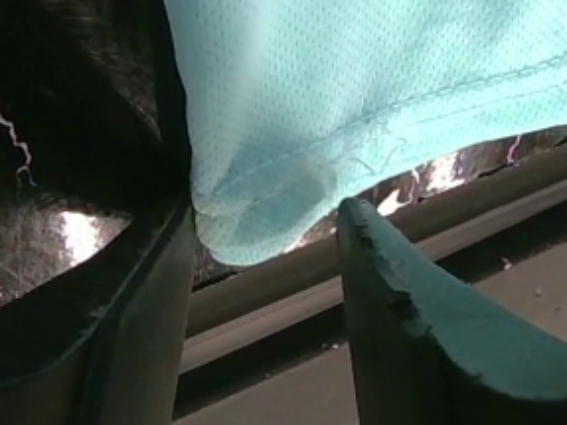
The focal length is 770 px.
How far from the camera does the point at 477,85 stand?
0.158 metres

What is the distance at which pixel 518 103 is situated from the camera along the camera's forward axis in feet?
0.547

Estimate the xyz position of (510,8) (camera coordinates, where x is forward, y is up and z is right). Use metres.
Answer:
(0.150, 0.040, 0.045)

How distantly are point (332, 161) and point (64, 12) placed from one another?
0.193 feet

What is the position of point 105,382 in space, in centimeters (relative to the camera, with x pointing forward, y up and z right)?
(8.2, -1.7, -1.8)

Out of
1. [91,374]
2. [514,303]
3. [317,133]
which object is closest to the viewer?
[91,374]

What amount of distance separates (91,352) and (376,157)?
0.089 meters

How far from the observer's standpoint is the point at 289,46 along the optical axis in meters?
0.129

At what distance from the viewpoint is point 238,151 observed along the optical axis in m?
0.137

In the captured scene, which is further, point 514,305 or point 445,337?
point 514,305

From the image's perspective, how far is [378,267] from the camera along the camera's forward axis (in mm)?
106

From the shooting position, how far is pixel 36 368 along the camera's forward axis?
67 mm

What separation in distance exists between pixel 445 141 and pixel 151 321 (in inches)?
3.18

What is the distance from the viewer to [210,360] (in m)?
0.195

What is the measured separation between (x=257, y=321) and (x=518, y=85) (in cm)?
8.3

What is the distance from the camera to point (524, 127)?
173 millimetres

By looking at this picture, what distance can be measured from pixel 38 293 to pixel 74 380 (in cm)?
2.8

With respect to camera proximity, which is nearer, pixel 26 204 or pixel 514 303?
pixel 26 204

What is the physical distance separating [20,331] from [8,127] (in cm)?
4.9

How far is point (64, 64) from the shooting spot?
118 mm

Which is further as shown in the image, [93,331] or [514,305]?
[514,305]

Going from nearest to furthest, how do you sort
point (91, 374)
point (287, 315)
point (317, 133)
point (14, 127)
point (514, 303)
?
point (91, 374)
point (14, 127)
point (317, 133)
point (287, 315)
point (514, 303)

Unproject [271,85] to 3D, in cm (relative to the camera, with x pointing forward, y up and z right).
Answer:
(13.2, 2.2, -0.2)
